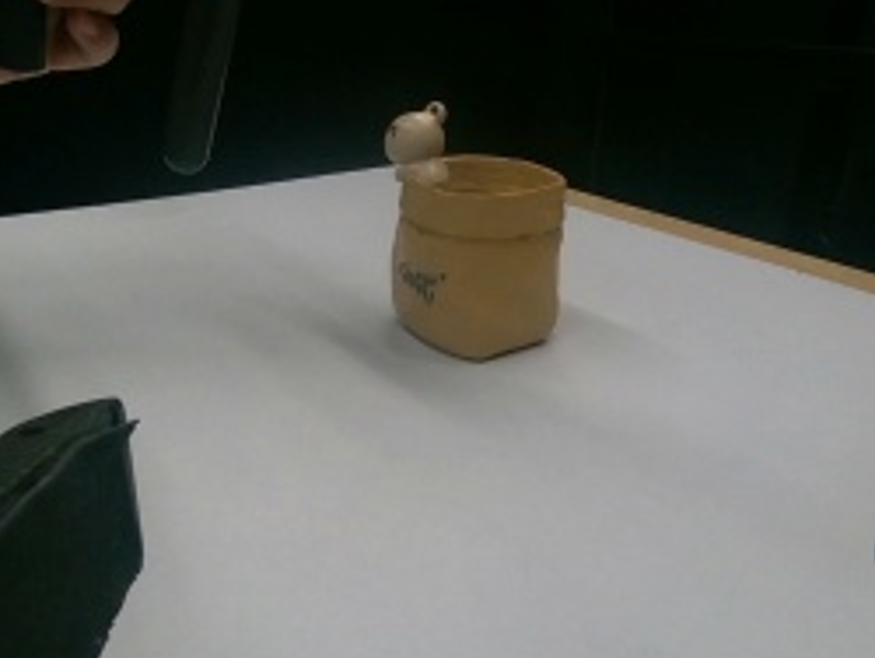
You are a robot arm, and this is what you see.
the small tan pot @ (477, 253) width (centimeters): 7.4
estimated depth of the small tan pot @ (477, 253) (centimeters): 32.4
